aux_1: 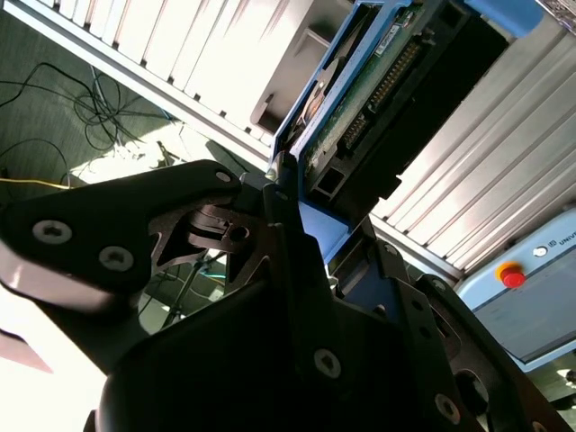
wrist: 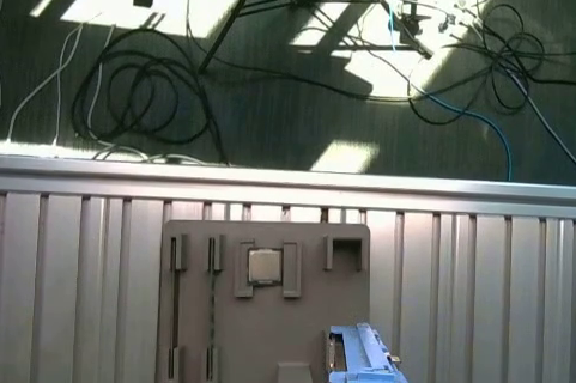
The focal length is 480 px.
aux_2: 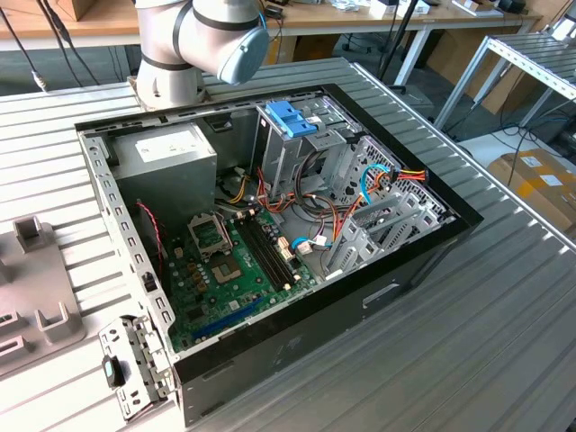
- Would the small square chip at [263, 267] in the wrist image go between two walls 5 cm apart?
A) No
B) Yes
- B
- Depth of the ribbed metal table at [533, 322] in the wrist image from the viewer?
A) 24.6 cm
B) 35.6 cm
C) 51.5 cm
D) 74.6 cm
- C
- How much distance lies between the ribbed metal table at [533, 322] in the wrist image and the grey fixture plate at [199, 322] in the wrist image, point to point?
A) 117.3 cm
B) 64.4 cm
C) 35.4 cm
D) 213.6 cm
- C
